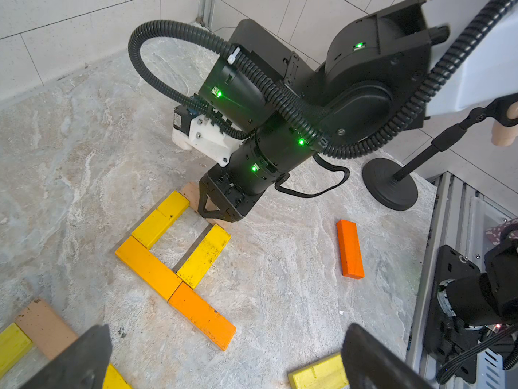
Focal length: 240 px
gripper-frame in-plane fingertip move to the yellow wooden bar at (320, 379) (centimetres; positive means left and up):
(-11, -23)
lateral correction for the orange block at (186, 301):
left
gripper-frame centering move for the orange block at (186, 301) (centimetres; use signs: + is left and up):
(5, -16)
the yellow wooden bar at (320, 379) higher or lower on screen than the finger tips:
lower
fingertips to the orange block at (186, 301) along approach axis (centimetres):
15
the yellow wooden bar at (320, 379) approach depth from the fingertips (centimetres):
10
